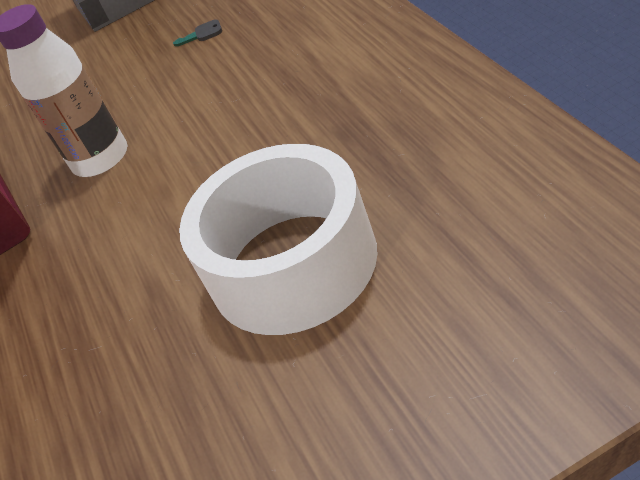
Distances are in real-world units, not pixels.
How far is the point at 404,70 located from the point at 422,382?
254 millimetres

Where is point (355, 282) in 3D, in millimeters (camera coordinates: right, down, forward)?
(19, 22, 438)

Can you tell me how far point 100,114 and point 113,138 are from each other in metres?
0.02

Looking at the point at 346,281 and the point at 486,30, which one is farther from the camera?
the point at 486,30

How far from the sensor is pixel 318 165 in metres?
0.45

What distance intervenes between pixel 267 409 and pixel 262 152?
0.483ft

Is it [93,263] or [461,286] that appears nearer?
[461,286]

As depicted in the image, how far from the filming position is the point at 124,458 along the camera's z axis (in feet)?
1.36

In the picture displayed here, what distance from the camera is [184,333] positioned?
0.46 m

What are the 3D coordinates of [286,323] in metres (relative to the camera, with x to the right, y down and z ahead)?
(-0.017, 0.043, 0.434)

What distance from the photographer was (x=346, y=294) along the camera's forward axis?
0.44m

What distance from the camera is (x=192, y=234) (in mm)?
442

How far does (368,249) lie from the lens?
445 mm

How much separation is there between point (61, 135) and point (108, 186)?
0.05 metres

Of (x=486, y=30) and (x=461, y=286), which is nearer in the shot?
(x=461, y=286)

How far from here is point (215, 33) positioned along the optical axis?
0.67 meters

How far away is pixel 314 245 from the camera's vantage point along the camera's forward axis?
16.16 inches

